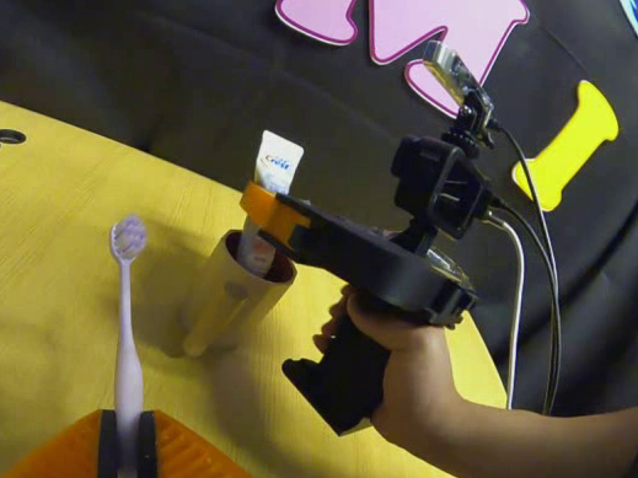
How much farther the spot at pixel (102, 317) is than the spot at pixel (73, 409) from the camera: 8 centimetres.
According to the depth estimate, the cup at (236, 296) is 28 centimetres from the camera.
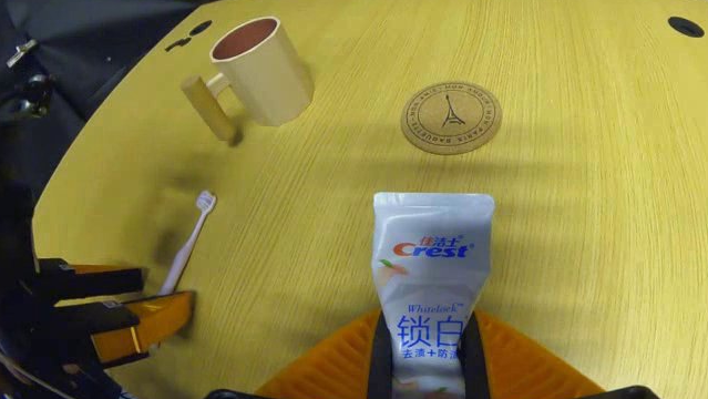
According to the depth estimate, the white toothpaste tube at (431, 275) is 13 centimetres from the camera.
